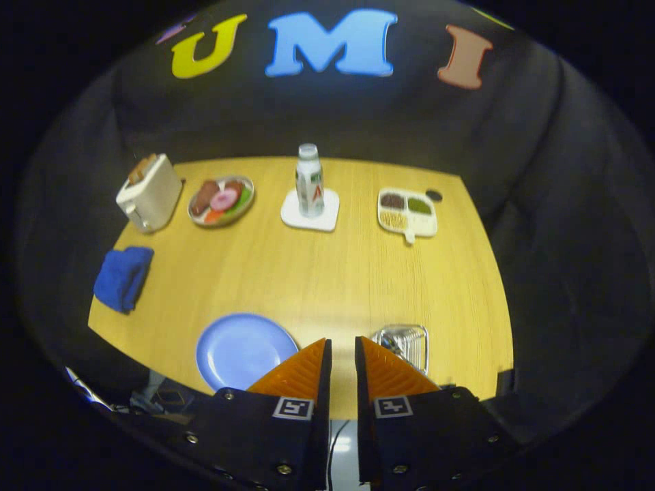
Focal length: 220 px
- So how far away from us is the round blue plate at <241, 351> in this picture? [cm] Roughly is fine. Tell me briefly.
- The estimated depth of the round blue plate at <241, 351> from the camera is 35 cm.
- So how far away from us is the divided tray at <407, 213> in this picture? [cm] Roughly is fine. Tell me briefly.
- The estimated depth of the divided tray at <407, 213> from the camera is 54 cm.
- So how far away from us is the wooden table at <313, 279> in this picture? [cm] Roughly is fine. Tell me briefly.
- The estimated depth of the wooden table at <313, 279> from the camera is 45 cm.
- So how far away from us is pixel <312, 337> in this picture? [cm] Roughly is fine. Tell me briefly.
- The estimated depth of pixel <312, 337> from the camera is 37 cm.
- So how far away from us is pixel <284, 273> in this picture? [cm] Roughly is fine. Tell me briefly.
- The estimated depth of pixel <284, 273> from the camera is 46 cm.
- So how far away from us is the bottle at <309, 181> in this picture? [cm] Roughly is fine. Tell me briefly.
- The estimated depth of the bottle at <309, 181> from the camera is 43 cm.
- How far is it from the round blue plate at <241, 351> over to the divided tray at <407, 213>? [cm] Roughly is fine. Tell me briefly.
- The round blue plate at <241, 351> and the divided tray at <407, 213> are 52 cm apart.
